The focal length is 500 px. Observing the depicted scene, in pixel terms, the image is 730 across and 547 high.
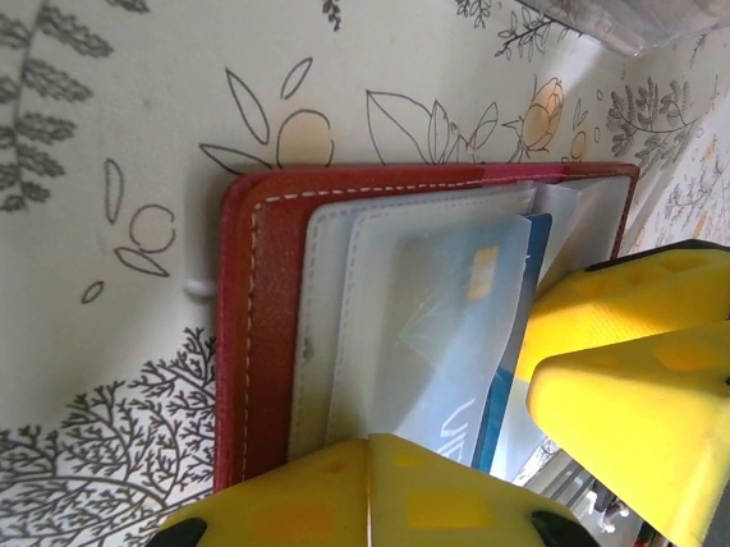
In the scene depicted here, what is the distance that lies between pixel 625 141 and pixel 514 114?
0.078m

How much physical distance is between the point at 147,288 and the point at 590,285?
118mm

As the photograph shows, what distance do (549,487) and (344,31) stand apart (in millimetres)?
252

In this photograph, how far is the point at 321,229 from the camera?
0.239 ft

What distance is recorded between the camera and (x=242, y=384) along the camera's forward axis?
72 mm

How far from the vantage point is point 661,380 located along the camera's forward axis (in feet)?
0.306

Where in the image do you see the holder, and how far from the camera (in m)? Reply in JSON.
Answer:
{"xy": [258, 316], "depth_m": 0.070}

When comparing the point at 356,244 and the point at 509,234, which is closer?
the point at 356,244

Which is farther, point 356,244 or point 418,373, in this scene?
point 418,373

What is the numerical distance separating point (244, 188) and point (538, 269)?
0.087 metres

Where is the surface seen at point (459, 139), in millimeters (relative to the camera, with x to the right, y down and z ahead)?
(19, -26, 98)

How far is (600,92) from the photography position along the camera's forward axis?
139 mm

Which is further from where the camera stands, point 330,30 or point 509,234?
point 509,234

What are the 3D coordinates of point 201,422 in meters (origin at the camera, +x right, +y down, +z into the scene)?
(-0.025, 0.022, 0.074)

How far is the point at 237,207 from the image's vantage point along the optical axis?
2.49 inches

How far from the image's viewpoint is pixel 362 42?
0.239ft

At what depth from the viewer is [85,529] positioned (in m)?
0.066

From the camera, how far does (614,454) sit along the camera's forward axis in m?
0.100
